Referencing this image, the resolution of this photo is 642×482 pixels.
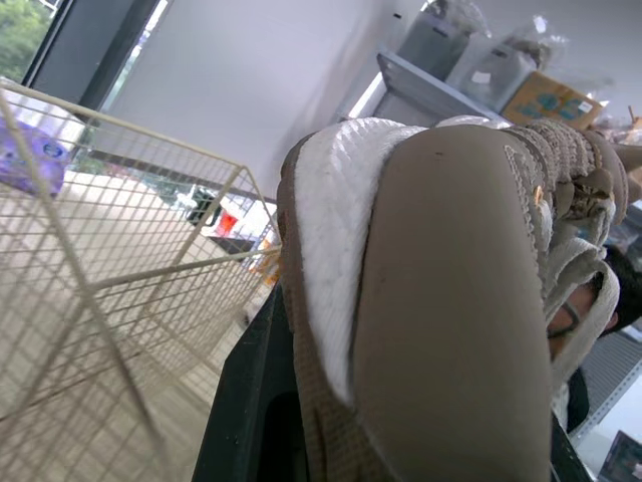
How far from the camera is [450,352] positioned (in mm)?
54

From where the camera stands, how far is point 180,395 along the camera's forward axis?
0.339 m

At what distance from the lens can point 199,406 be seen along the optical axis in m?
0.341

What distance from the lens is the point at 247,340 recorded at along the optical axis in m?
0.069

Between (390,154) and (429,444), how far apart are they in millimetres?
48

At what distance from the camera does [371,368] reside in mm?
57

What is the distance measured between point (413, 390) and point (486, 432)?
0.010 m

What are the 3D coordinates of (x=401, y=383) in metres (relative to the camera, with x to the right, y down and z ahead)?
(0.011, 0.020, 0.054)

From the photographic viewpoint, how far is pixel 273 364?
6.4 centimetres

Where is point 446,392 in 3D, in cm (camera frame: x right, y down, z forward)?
(1.7, 2.0, 5.2)

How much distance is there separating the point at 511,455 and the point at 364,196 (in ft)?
0.136

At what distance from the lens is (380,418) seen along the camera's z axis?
5.4cm

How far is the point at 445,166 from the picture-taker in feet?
0.215

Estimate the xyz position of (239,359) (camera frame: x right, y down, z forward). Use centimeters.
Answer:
(-1.4, 2.0, 6.7)

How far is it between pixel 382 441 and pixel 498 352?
20 mm

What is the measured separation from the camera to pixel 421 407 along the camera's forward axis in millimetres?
52

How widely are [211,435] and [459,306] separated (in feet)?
0.137

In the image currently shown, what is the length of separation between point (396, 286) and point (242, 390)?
2.9 cm
